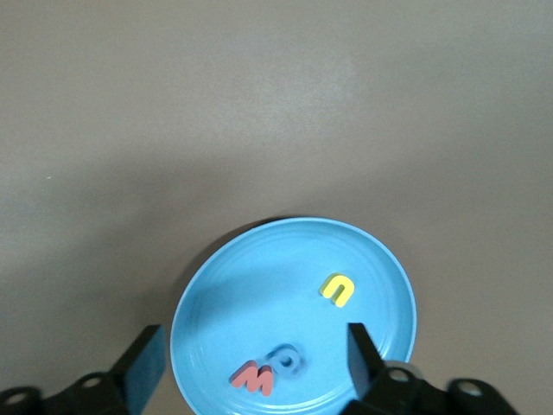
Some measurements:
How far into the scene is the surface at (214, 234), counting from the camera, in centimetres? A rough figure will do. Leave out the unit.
26

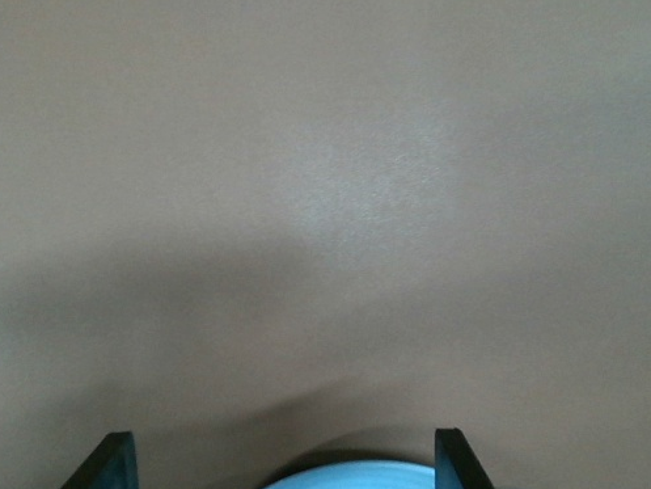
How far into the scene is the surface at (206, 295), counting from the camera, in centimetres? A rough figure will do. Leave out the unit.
23

